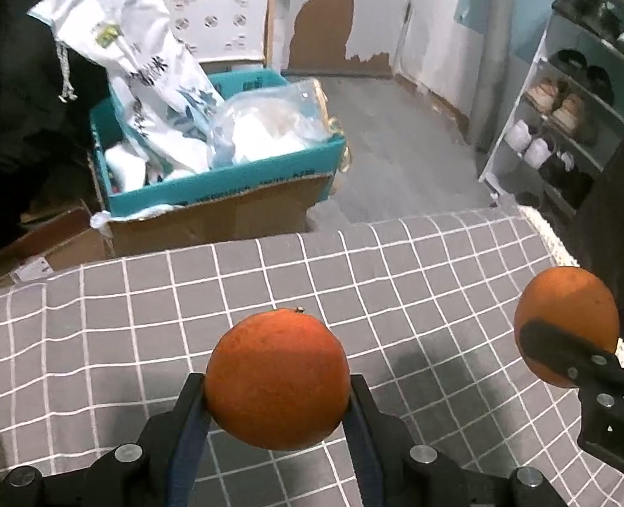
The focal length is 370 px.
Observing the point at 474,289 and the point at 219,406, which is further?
the point at 474,289

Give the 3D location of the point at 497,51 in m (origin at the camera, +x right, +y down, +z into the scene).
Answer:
(0.742, -0.803, 1.170)

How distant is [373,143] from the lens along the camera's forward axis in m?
1.280

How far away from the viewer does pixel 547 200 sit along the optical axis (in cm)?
107.8

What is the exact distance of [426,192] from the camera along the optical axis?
1.142 m

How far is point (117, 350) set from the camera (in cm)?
25.3

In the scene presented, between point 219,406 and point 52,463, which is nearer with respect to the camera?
point 219,406

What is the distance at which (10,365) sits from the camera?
22.4cm

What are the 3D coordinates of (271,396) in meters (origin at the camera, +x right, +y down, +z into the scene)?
(-0.010, 0.037, 0.091)

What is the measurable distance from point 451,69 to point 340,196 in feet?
3.453

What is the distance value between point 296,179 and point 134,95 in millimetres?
262

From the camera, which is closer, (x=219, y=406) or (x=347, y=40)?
(x=219, y=406)

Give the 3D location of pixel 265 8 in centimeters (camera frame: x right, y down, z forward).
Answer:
(-7.5, -47.1, 59.2)

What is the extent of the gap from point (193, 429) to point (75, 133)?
554 mm

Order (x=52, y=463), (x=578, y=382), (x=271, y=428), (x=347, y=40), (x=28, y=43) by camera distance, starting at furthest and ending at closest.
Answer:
1. (x=347, y=40)
2. (x=28, y=43)
3. (x=52, y=463)
4. (x=578, y=382)
5. (x=271, y=428)

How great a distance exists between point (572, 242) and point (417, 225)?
0.632 m

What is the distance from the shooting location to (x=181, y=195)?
45.1 centimetres

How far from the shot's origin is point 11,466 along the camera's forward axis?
17.3 cm

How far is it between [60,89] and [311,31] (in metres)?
1.357

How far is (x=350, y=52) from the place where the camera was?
1.614 metres

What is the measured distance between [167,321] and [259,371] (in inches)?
8.70

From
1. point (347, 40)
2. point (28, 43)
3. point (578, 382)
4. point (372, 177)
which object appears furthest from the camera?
point (347, 40)

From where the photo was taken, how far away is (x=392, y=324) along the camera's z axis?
340 millimetres
